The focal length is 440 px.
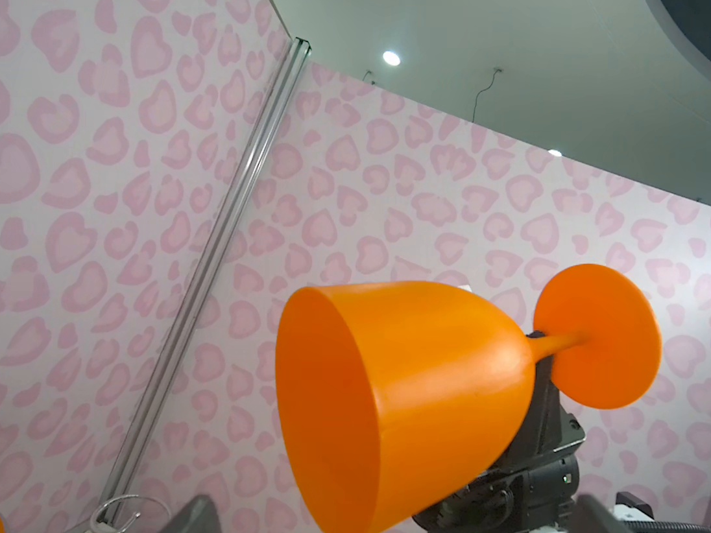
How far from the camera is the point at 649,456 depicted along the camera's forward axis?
73.2 cm

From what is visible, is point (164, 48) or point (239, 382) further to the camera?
point (239, 382)

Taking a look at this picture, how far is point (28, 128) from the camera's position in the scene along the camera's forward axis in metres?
0.511

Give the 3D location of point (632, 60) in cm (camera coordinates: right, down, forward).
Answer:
(134.6, -93.2, 201.0)

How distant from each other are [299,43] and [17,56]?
545 millimetres

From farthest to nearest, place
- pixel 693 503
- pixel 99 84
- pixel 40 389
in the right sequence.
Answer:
pixel 693 503 > pixel 40 389 > pixel 99 84

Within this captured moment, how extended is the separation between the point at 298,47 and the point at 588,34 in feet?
5.698

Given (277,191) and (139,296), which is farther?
(277,191)

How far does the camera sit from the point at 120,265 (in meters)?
0.703

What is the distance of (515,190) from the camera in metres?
0.841

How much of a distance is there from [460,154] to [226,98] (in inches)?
17.74

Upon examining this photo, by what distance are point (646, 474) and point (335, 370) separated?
33.28 inches

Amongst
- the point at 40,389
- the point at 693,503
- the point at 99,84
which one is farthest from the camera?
the point at 693,503

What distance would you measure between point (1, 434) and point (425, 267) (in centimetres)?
67.9

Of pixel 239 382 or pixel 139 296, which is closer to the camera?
pixel 139 296

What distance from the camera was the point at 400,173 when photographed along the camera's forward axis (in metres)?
0.880

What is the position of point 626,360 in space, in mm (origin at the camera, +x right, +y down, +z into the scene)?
(144, 47, 218)

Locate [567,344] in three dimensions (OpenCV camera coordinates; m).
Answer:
(0.120, 0.041, 0.235)

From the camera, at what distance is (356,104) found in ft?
2.982

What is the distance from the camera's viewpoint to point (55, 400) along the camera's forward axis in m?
0.674

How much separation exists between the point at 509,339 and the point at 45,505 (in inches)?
33.15

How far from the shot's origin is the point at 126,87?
1.994 ft

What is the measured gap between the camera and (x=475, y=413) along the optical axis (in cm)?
15.2
